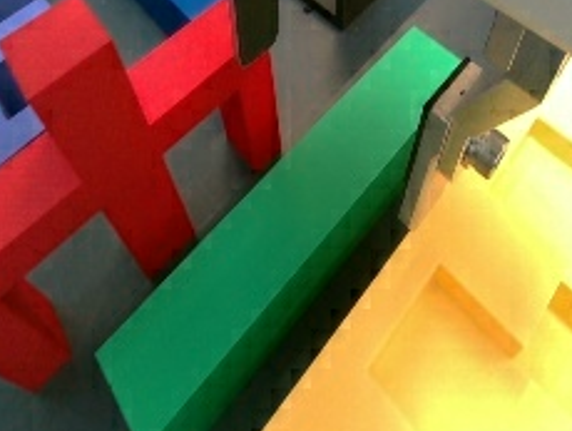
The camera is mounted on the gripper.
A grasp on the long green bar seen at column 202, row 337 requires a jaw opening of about 5.1 cm.
